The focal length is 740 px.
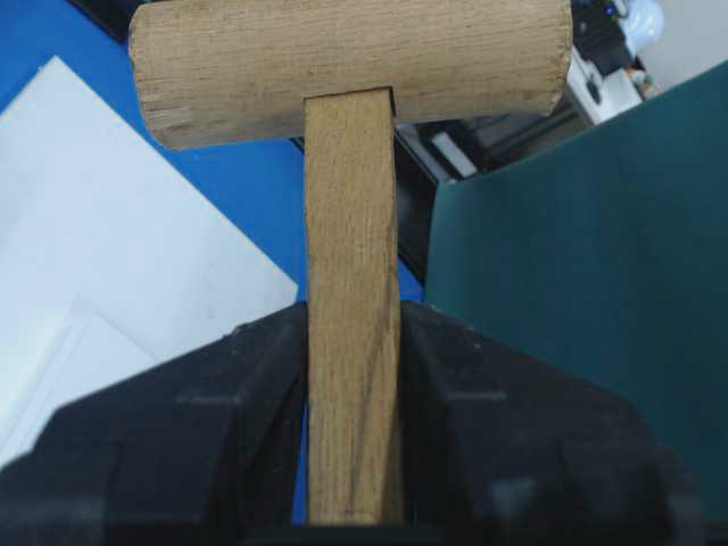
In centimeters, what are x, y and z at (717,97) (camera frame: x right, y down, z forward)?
(26.3, -13.7, 54.3)

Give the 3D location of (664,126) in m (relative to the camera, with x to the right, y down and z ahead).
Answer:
(0.232, -0.119, 0.562)

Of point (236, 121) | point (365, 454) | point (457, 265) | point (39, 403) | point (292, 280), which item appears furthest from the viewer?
point (457, 265)

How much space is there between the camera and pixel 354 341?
0.125 m

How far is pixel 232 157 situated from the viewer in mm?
539

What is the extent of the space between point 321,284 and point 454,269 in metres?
0.523

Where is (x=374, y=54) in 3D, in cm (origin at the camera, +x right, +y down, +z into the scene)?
(0.3, -4.2, 13.6)

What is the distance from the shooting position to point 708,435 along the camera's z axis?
0.384m

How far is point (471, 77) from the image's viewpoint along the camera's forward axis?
5.41 inches

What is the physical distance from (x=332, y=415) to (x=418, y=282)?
57.3cm

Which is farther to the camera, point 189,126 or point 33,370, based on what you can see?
point 33,370

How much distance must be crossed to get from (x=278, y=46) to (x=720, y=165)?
1.451 ft

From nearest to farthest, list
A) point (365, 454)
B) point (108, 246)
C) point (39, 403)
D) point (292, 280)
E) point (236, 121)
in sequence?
1. point (365, 454)
2. point (236, 121)
3. point (39, 403)
4. point (108, 246)
5. point (292, 280)

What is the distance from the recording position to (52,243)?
1.231 feet

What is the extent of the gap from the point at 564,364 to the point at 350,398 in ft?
1.267

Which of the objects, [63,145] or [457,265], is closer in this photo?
[63,145]

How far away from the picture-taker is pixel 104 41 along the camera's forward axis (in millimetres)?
477

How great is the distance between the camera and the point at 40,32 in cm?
43.5

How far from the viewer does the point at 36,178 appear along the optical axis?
1.264 feet

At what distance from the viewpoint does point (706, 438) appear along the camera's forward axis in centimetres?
38.4

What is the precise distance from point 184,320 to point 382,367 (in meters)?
0.324

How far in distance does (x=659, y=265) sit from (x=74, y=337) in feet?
1.164
